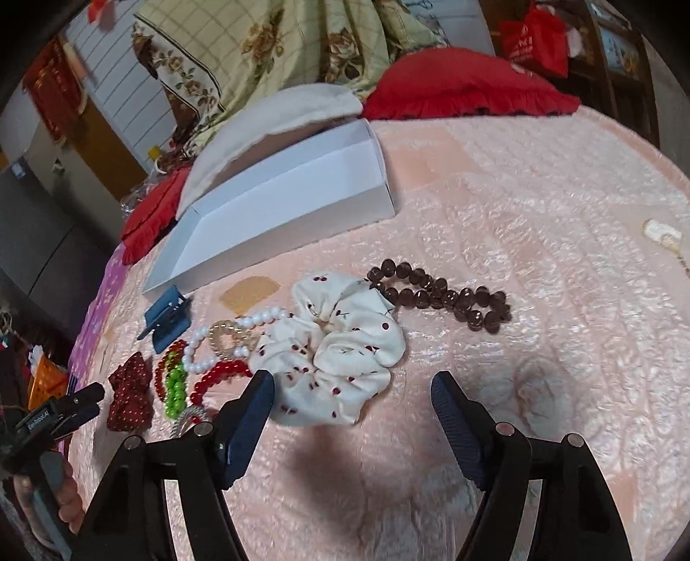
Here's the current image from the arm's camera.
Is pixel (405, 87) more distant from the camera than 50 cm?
no
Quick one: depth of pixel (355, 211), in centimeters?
20.4 cm
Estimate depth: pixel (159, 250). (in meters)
0.437 m
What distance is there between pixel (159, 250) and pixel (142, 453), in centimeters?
52.5 cm
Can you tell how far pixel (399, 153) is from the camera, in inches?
10.5 in
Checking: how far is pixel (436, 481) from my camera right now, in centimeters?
9.8 cm
